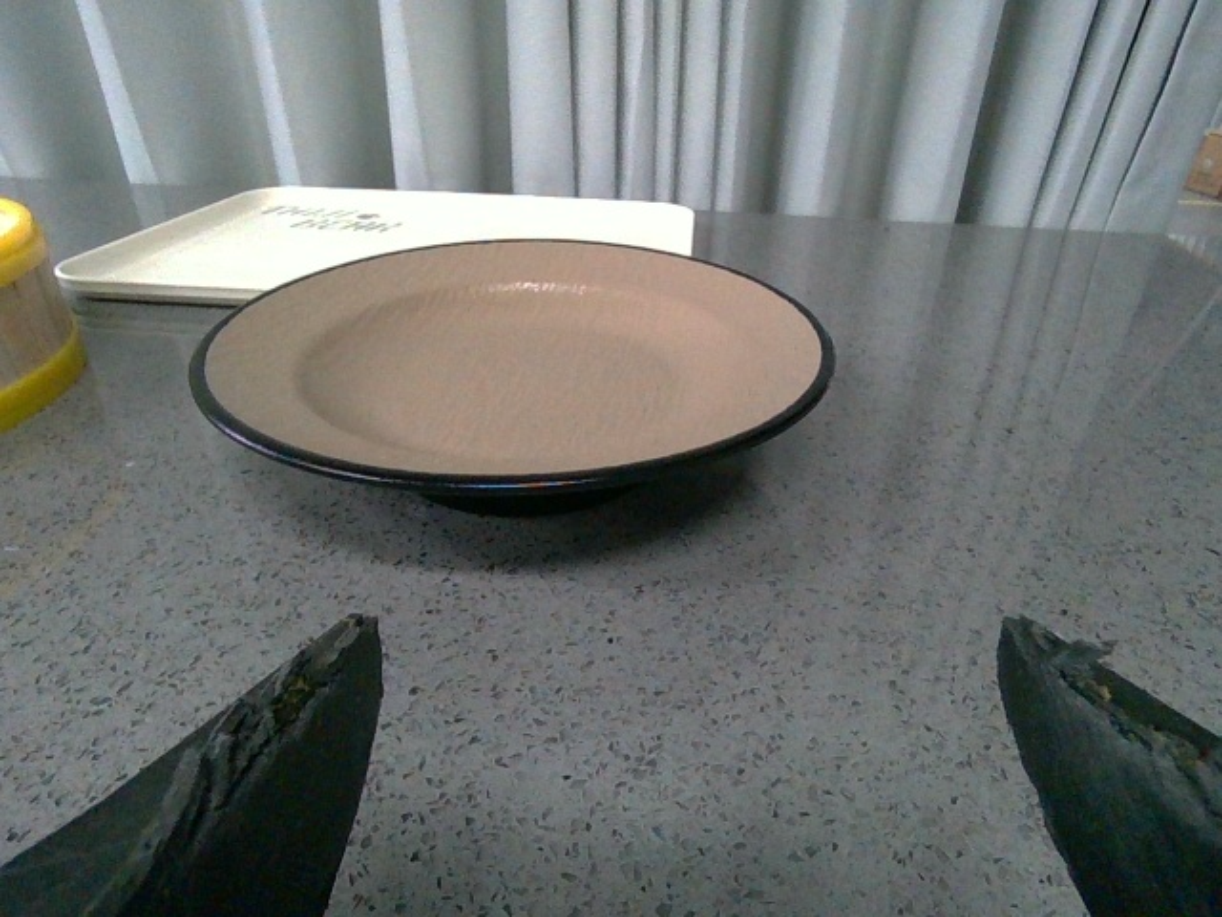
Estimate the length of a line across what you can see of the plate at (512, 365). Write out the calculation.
Actual span ≈ 20.1 cm
Edges: (189, 377), (831, 377)
Apparent span = 831 − 189 = 642 px
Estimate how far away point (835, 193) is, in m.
0.672
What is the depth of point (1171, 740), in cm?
7.4
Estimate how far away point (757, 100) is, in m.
0.640
